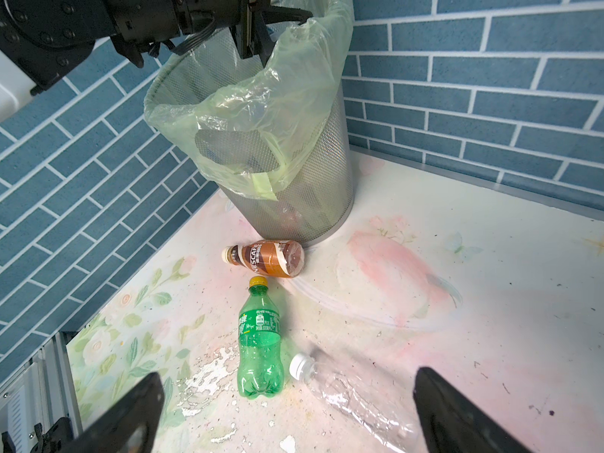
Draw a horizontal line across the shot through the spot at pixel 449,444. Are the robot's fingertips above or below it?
Above.

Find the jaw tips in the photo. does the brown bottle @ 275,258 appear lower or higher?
Higher.

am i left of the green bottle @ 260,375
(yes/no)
No.

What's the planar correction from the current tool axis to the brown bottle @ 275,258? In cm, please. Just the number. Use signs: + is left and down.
[1.1, 12.4]

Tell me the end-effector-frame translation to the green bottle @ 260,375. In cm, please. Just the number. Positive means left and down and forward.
[2.9, 20.7, 15.7]

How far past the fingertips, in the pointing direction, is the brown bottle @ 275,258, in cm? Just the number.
28.7

